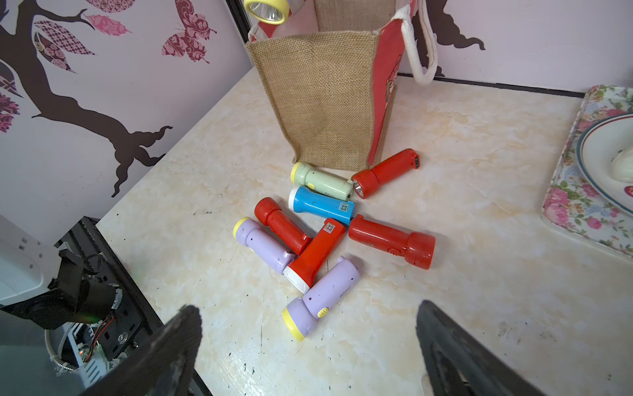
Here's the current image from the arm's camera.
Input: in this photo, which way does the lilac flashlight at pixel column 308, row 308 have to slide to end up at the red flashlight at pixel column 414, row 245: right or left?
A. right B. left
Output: A.
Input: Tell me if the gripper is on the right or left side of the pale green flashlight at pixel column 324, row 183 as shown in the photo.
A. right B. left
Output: B.
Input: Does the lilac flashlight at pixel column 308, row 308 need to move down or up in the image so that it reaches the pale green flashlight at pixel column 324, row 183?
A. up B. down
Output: A.
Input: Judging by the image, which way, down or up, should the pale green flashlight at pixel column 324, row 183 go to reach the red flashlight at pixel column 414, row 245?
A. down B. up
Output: A.
